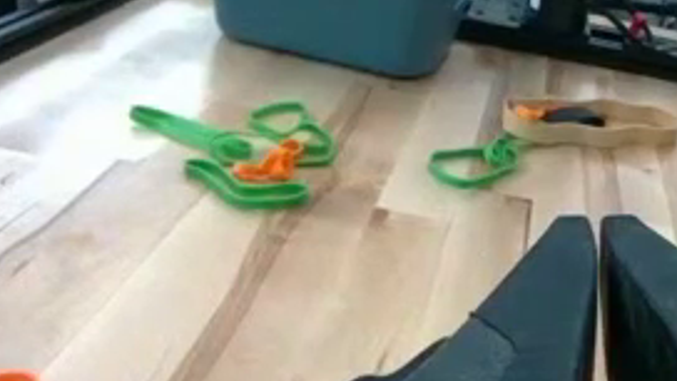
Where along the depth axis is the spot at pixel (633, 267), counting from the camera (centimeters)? 8.4cm
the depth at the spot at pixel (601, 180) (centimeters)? 51.1cm
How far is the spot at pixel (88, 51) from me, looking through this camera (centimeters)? 61.8cm
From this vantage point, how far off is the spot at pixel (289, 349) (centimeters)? 35.6cm
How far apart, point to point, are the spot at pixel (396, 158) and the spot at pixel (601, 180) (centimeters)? 13.4cm
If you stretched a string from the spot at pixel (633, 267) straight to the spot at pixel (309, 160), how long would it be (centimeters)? 42.1cm
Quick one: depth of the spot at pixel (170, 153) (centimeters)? 49.9cm
